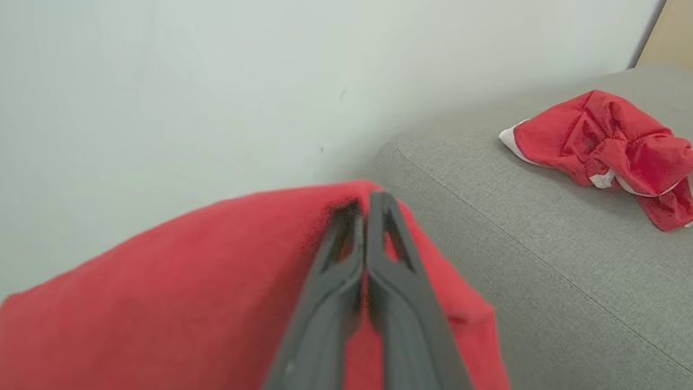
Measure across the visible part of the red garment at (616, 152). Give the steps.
Actual span ~ 10.7 cm
Endpoints: (599, 187), (638, 109)
Span in pixels = sqrt((638 - 599)**2 + (187 - 109)**2) = 87 px
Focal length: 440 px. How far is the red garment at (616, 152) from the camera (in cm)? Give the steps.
Depth = focal length * actual span / span in pixels = 440 * 10.7 / 87 = 54.1 cm
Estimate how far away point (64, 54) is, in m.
0.415
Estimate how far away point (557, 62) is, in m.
1.089
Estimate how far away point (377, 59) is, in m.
0.689
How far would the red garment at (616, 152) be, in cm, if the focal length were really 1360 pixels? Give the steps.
Depth = focal length * actual span / span in pixels = 1360 * 10.7 / 87 = 167.3 cm
